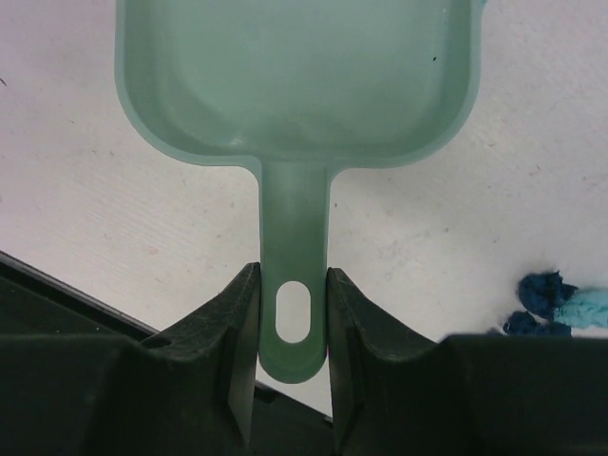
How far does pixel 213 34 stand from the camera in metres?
0.143

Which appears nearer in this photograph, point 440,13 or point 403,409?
point 403,409

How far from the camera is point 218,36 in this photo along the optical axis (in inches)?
5.64

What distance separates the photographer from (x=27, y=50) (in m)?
0.214

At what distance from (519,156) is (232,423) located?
0.241m

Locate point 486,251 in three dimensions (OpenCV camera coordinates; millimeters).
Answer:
(135, 18, 272)

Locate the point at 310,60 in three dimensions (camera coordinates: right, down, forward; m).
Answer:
(0.003, -0.064, 0.144)

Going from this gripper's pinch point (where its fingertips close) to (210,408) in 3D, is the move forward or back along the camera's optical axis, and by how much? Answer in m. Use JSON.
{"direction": "back", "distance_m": 0.089}

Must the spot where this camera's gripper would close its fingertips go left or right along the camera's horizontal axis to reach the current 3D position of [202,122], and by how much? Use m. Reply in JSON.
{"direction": "left", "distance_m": 0.036}

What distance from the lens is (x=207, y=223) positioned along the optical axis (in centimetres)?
26.4

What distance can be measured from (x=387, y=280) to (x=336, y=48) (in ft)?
0.607

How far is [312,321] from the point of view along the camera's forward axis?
13.5cm

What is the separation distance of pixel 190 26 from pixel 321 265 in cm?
10.5

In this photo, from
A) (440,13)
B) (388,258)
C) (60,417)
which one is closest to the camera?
(60,417)

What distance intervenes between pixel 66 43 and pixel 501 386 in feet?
0.868

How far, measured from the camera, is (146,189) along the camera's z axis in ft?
0.828

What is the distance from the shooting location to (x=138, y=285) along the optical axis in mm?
288

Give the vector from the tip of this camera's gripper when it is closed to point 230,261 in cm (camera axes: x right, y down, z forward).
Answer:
(-5.0, 0.7, 12.8)

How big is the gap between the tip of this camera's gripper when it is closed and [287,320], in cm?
16.1

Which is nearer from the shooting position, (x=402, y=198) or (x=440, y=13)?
(x=440, y=13)

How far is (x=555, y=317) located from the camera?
286mm

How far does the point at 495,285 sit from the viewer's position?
0.285 meters

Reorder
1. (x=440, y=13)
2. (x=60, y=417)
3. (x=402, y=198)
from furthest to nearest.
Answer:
(x=402, y=198) > (x=440, y=13) > (x=60, y=417)

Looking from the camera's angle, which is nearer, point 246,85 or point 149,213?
point 246,85

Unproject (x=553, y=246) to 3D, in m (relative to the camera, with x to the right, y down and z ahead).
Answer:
(0.183, 0.014, 0.270)

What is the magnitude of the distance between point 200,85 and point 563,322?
0.307 metres

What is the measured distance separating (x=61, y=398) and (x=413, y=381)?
0.036 metres
